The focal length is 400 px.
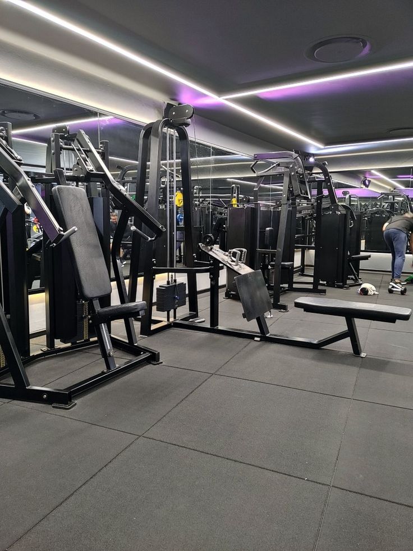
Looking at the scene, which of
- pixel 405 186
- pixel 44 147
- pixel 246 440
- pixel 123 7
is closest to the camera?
pixel 246 440

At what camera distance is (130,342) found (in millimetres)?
3504

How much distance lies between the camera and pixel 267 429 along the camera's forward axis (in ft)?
7.39

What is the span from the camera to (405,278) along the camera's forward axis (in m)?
8.82

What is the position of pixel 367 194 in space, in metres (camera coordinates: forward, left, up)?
(9.82, -3.99, 2.01)

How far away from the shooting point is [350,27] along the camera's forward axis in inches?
139

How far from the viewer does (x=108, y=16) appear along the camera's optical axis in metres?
3.42

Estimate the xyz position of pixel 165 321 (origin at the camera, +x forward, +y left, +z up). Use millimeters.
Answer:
(4500, 470, -524)

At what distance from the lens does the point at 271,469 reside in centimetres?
189

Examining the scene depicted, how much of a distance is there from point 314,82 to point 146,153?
2.47 meters

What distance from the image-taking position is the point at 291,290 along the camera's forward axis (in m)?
6.70

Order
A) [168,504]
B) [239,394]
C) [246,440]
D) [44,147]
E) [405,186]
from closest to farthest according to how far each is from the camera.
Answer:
[168,504] < [246,440] < [239,394] < [44,147] < [405,186]

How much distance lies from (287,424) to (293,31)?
338 cm

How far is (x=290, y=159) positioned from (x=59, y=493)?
5.03 m

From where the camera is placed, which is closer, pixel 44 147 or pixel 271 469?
pixel 271 469

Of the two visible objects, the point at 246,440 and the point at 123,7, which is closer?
the point at 246,440

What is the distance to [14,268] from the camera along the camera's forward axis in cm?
296

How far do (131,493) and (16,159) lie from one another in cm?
219

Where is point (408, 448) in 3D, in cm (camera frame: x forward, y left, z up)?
(208, -106, -91)

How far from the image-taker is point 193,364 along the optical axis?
3.30 m

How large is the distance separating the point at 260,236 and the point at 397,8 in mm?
3360

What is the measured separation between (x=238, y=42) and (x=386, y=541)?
4.07 m
